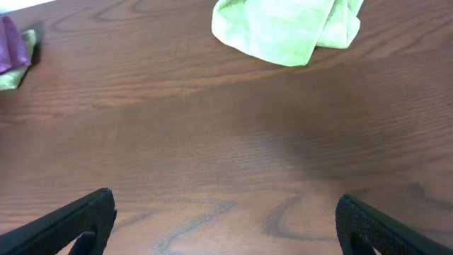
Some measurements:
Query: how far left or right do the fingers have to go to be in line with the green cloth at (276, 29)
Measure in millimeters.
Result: Right by 80 mm.
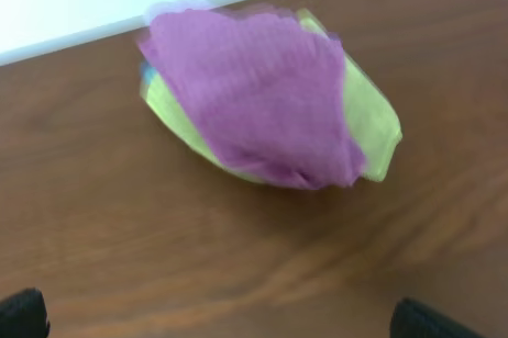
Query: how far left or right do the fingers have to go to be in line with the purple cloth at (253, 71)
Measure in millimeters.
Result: Right by 29 mm.
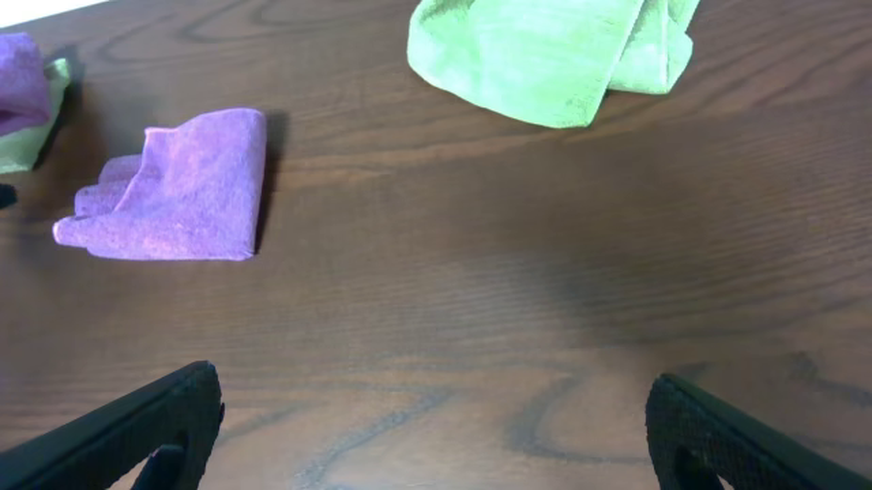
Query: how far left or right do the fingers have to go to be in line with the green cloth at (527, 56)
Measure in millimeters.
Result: Right by 77 mm.
